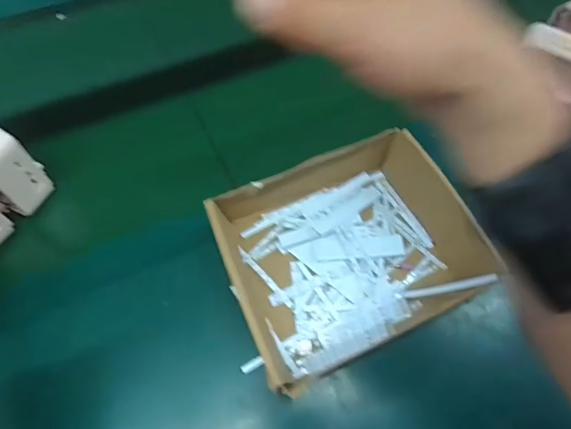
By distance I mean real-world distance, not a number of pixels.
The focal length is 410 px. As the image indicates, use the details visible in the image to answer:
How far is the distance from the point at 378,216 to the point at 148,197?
0.28 m

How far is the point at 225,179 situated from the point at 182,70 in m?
0.15

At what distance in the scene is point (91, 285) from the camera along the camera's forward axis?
452 mm

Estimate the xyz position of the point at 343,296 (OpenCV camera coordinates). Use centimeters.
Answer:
(5.5, 7.8, 38.6)

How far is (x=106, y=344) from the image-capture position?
0.44 meters

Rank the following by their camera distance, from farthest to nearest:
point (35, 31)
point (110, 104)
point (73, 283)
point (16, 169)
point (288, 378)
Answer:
1. point (35, 31)
2. point (110, 104)
3. point (73, 283)
4. point (16, 169)
5. point (288, 378)

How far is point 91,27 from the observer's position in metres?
0.60

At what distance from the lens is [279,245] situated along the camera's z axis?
0.41 m

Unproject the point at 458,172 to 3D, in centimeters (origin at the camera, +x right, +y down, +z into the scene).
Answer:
(8.5, -2.1, 20.0)

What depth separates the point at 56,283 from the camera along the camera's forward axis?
0.43 meters

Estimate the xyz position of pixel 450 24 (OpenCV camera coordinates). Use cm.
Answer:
(7.1, -8.2, 17.5)

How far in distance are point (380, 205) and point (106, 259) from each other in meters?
0.32

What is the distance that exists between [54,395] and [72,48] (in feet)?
1.58

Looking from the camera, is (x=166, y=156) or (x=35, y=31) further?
(x=35, y=31)

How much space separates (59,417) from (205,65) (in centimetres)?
41.6

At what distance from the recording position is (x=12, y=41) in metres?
0.58

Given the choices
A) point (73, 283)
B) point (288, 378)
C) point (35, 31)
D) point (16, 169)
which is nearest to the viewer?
point (288, 378)

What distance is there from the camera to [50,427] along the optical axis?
14.79 inches

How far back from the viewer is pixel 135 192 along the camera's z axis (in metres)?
0.50

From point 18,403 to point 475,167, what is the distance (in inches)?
16.56

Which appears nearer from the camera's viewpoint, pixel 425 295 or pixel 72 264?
pixel 425 295

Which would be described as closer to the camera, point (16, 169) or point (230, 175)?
point (16, 169)

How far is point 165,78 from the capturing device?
20.12 inches
